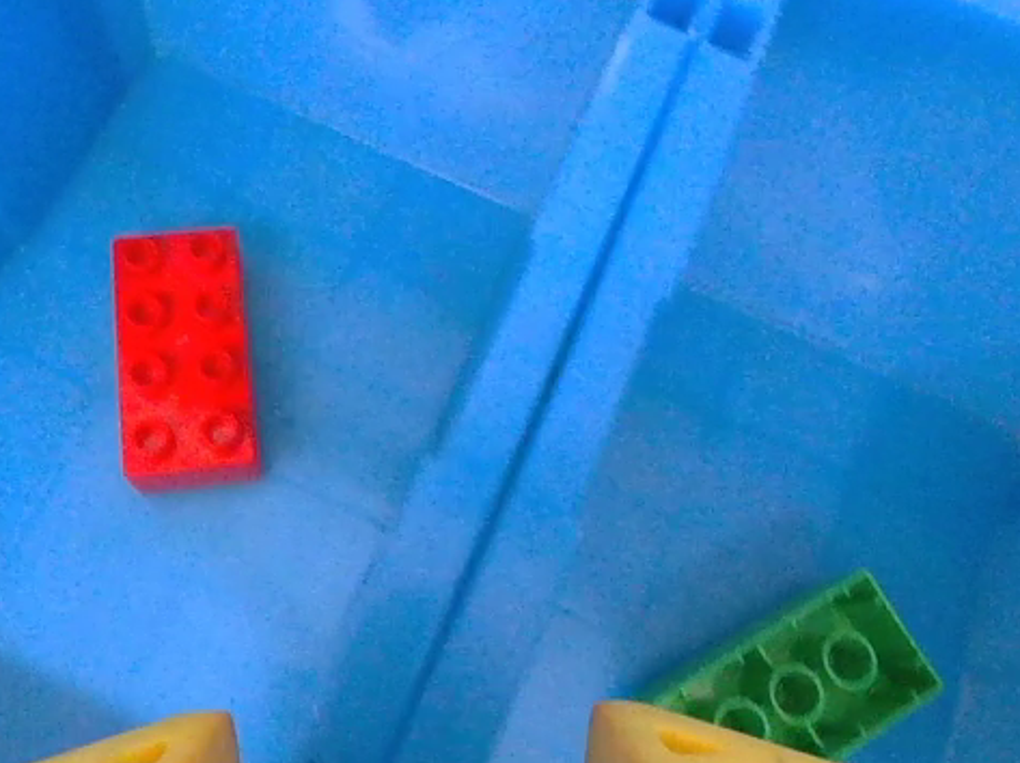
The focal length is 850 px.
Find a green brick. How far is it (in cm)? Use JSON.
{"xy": [826, 675], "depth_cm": 19.7}
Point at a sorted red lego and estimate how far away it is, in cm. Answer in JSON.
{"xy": [180, 287], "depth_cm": 21.1}
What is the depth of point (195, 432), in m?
0.20
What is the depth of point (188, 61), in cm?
25.1
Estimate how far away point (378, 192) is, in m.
0.24
